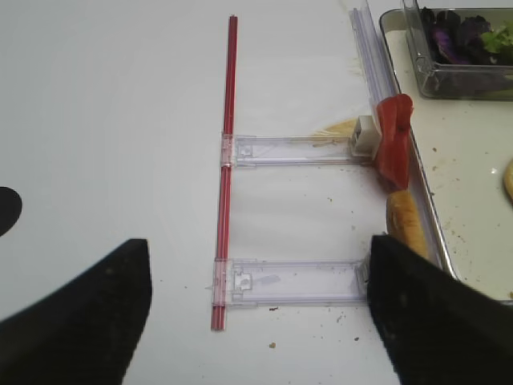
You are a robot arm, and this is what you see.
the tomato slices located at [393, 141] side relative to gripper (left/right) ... right
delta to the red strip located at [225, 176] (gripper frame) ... 1.2 inches left, 3.0 inches down, 10.3 inches forward
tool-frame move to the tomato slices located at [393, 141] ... 4.7 inches right, 1.1 inches down, 8.9 inches forward
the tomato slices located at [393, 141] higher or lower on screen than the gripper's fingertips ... higher
